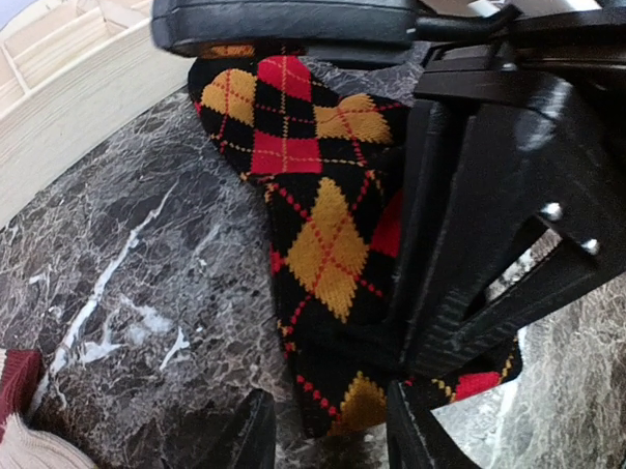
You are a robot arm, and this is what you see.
Starting from the current fingertip position, how should the arm move in the gripper frame to reach the argyle sock seen at column 323, row 152? Answer in a sentence.
Answer: Seen from the gripper's frame, the fingertips reach the argyle sock seen at column 323, row 152 by moving 0.1 in left, 2.0 in up and 3.8 in forward.
